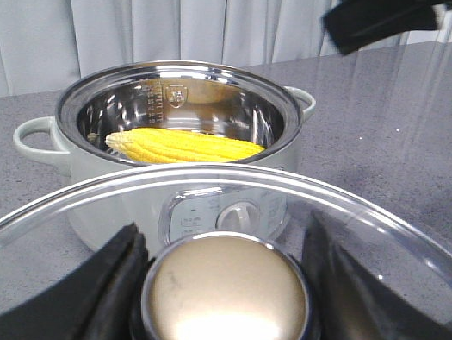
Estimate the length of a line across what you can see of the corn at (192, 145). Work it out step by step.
Physical span ≈ 16.3 cm
Edges: (110, 145), (261, 145)
Span in pixels = 261 - 110 = 151 px
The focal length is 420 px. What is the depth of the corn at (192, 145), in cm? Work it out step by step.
Distance = focal length * physical span / span in pixels = 420 * 16.3 / 151 = 45.3 cm
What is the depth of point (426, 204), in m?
0.53
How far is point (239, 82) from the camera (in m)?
0.49
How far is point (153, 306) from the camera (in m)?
0.09
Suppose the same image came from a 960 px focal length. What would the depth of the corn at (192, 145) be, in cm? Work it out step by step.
Distance = focal length * physical span / span in pixels = 960 * 16.3 / 151 = 103.6 cm
